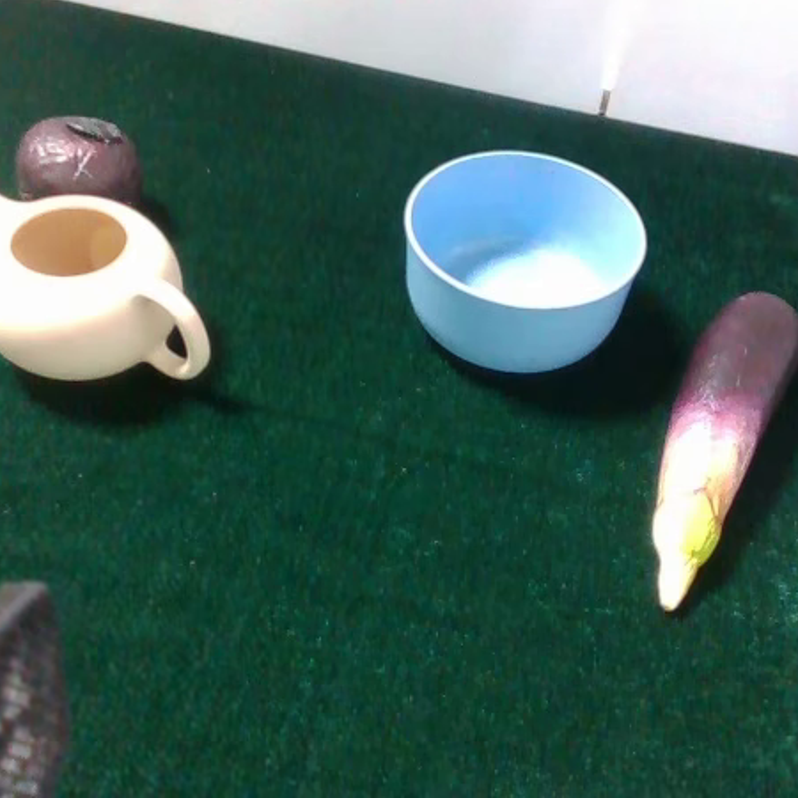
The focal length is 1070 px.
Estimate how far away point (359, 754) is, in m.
0.379
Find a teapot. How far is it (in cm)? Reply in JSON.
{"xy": [77, 297], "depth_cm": 44.5}
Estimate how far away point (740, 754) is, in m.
0.391
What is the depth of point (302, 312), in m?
0.529
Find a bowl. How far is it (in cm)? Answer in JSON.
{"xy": [527, 247], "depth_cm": 56.7}
